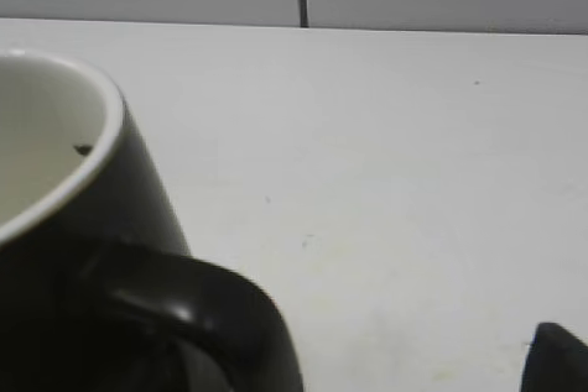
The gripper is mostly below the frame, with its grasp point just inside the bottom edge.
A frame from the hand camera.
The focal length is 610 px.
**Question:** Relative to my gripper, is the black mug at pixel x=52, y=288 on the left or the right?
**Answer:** left

